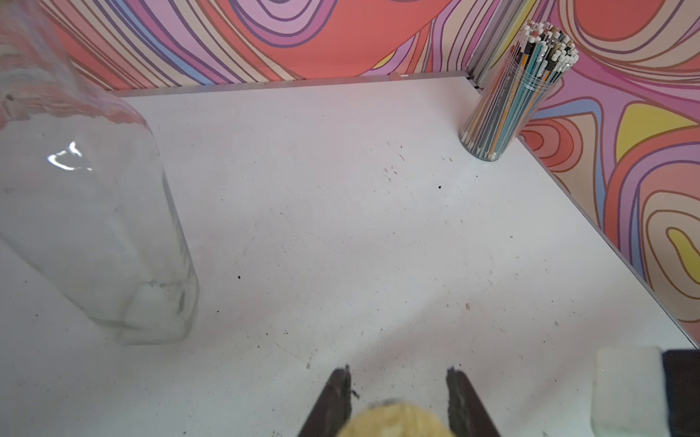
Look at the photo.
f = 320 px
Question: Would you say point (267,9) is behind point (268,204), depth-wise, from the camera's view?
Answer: yes

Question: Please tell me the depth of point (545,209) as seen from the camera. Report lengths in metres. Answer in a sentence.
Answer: The distance between the camera and point (545,209) comes out to 0.483 meters.

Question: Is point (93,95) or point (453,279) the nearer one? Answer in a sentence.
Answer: Between point (93,95) and point (453,279), the one that comes first in depth is point (93,95).

